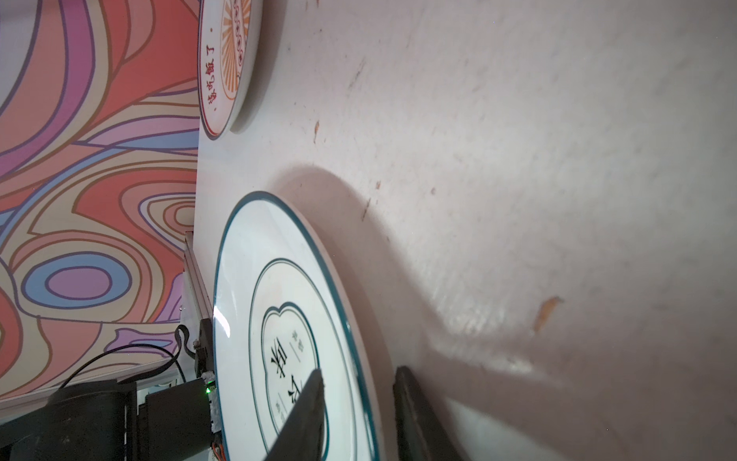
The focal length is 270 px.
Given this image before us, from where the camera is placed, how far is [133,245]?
431mm

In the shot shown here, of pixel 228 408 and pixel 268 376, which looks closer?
pixel 268 376

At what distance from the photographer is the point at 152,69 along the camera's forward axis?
0.367 meters

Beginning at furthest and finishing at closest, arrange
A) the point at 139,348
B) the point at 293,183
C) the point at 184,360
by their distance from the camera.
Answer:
the point at 139,348 > the point at 184,360 > the point at 293,183

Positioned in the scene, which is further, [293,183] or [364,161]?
[293,183]

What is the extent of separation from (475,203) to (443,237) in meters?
0.014

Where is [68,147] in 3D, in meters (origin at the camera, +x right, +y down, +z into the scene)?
(-0.411, -0.107, 0.345)

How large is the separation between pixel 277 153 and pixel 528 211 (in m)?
0.153

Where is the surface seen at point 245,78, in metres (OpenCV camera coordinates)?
(-0.083, -0.096, 0.177)

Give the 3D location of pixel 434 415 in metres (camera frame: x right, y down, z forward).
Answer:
(0.017, 0.046, 0.071)

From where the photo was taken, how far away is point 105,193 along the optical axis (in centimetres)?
38.7

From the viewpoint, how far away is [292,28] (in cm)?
15.6

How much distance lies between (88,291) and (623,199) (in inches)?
25.05

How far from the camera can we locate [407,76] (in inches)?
3.70

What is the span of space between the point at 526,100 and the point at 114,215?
0.554 m

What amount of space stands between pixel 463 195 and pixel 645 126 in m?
0.037

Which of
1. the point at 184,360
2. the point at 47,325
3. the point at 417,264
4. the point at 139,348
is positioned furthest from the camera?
the point at 139,348

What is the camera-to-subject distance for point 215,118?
249 mm

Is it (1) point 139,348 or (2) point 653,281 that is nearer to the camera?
(2) point 653,281

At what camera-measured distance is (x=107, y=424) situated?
21.0cm

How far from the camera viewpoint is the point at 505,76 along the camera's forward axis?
71mm

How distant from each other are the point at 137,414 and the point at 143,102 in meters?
0.378

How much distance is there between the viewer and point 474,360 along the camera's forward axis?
7.8 cm
